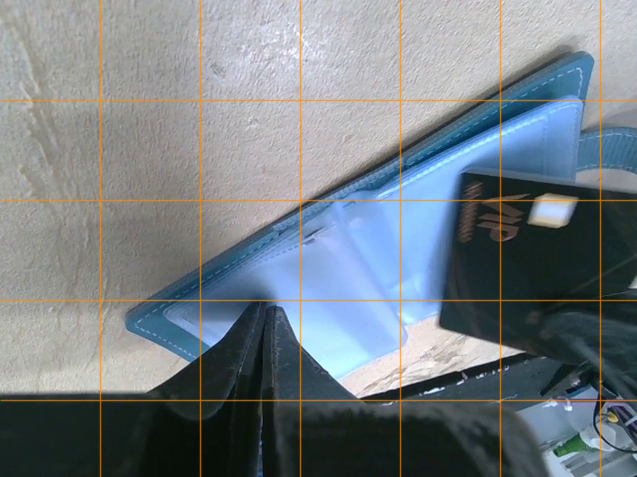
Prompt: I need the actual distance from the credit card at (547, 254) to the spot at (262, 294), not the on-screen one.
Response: 3.6 inches

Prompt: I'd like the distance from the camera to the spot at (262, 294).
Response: 5.6 inches

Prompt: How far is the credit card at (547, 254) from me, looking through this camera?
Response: 5.5 inches

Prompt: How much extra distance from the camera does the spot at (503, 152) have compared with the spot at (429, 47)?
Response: 0.9 inches

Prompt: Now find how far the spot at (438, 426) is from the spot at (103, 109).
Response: 3.4 inches

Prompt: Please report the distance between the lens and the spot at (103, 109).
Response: 3.4 inches

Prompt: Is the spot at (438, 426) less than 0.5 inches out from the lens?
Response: No

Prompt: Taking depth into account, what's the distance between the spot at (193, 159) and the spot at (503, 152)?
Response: 3.5 inches

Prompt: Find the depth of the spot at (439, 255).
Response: 6.3 inches

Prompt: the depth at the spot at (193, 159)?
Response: 4.0 inches

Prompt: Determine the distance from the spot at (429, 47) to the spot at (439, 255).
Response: 3.0 inches

